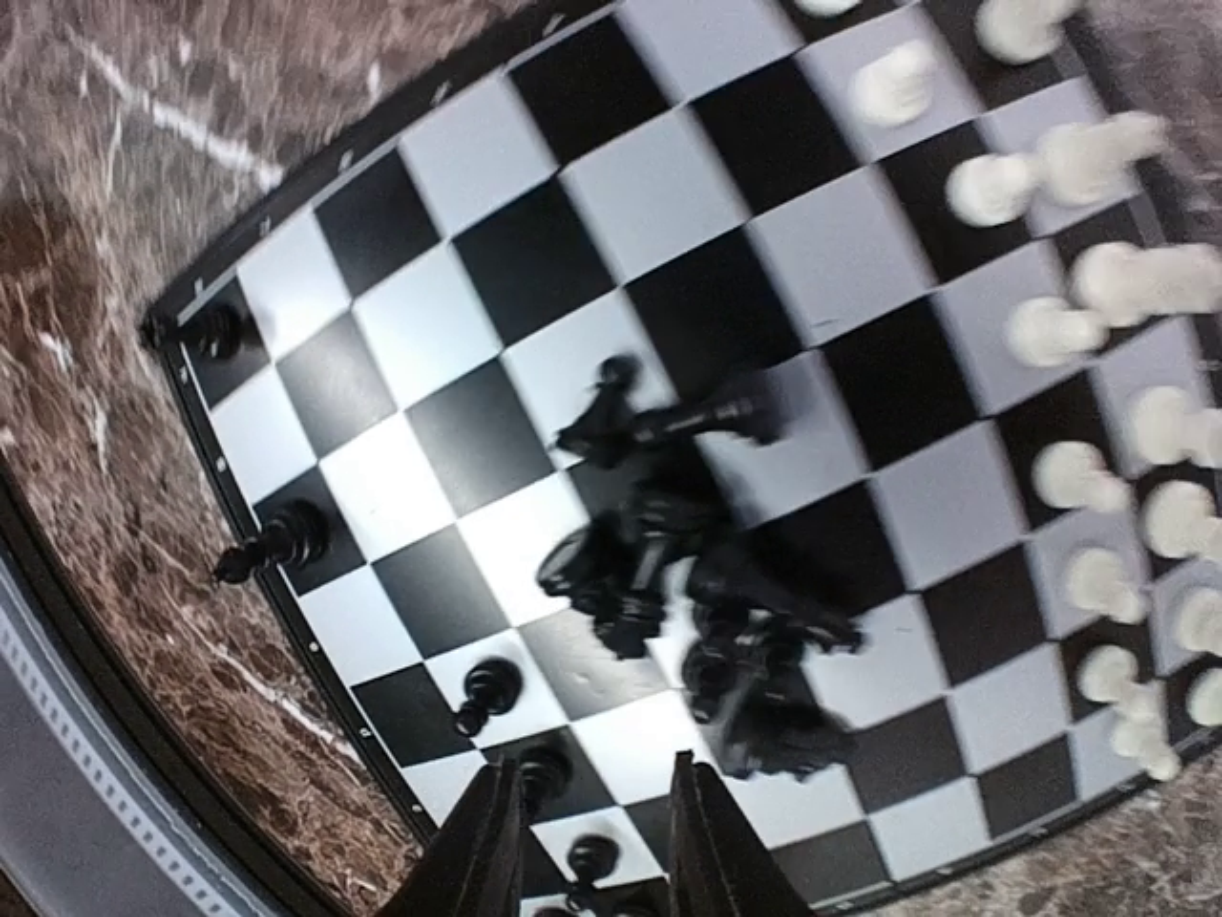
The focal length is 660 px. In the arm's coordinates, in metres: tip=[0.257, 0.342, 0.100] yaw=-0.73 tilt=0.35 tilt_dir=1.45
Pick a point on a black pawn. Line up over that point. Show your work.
Black pawn: at (493, 682)
Going straight down, the gripper lands at: (643, 653)
Gap right in the picture ≈ -0.041 m
Gap up in the picture ≈ -0.018 m
Picture right, in the arm's axes = (cos(yaw), sin(yaw)) = (cos(-0.73), sin(-0.73)) = (0.745, -0.667)
Picture up, in the arm's axes = (-sin(yaw), cos(yaw)) = (0.667, 0.745)
Move = gap right × picture right + gap up × picture up = -0.041 × (0.745, -0.667) + (-0.018) × (0.667, 0.745) = (-0.043, 0.014) m
Goal = tip + move = (0.257, 0.342) + (-0.043, 0.014) = (0.214, 0.356) m
Length of the move = √((-0.043)² + 0.014²) = 0.045 m
Lined up before the move (within 0.02 m)? 0.045 ≥ 0.02, so no
